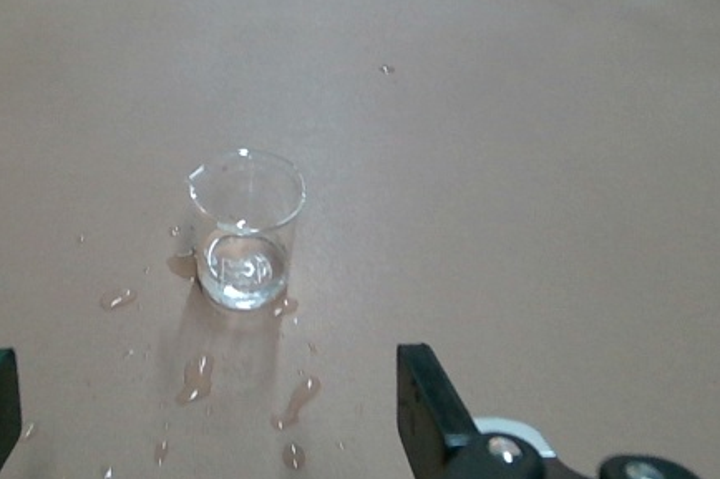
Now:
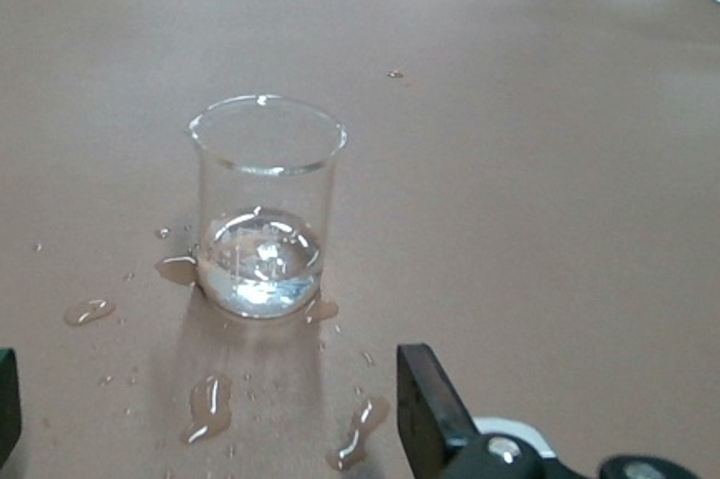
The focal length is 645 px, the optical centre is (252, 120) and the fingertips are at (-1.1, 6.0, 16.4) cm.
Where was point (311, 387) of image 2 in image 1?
[268, 366]
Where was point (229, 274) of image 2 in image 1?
[217, 278]
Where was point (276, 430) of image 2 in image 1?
[240, 397]
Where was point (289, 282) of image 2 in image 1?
[261, 286]
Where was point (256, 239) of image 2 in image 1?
[239, 253]
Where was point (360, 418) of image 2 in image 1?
[299, 392]
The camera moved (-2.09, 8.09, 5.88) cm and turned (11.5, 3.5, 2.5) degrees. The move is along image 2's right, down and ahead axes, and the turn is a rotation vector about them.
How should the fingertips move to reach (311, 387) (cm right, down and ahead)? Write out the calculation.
Match in image 1: (268, 366)
Lens distortion: small
Corrected for the turn = (268, 366) rotated by (-11.5, -3.5, -2.5) degrees = (243, 529)
Parallax in y = 529 - 387 = 142 px
Pixels from centre = 529 - 120 = 409 px
Depth = (focal length · move down - pixels from centre · move ahead) / parallax = (645 · 8.09 - 409 · 5.88) / 142 = (5218.05 - 2404.92) / 142 = 2813.13 / 142 = 19.8 cm
Right of the camera = (x - centre x) · depth / focal length = (311 - 252) · 19.8 / 645 = 1.8 cm
Down from the camera = (y - centre y) · depth / focal length = (387 - 120) · 19.8 / 645 = 8.2 cm
Offset = (right, down, depth) - fingertips = (1.8, 8.2, 19.8) - (-1.1, 6.0, 16.4) = (2.9, 2.2, 3.4) cm
Would closing now pinch that exact spot? no
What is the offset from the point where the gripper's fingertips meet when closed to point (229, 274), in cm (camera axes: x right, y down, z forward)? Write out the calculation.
Match in image 1: (217, 278)
Lens distortion: small
Corrected for the turn = (217, 278) rotated by (-11.5, -3.5, -2.5) degrees = (184, 428)
Parallax in y = 428 - 274 = 154 px
Pixels from centre = 428 - 120 = 308 px
Depth = (focal length · move down - pixels from centre · move ahead) / parallax = (645 · 8.09 - 308 · 5.88) / 154 = (5218.05 - 1811.04) / 154 = 3407.01 / 154 = 22.1 cm
Right of the camera = (x - centre x) · depth / focal length = (229 - 252) · 22.1 / 645 = -0.8 cm
Down from the camera = (y - centre y) · depth / focal length = (274 - 120) · 22.1 / 645 = 5.3 cm
Offset = (right, down, depth) - fingertips = (-0.8, 5.3, 22.1) - (-1.1, 6.0, 16.4) = (0.3, -0.7, 5.7) cm
Would closing now pinch that exact spot? no
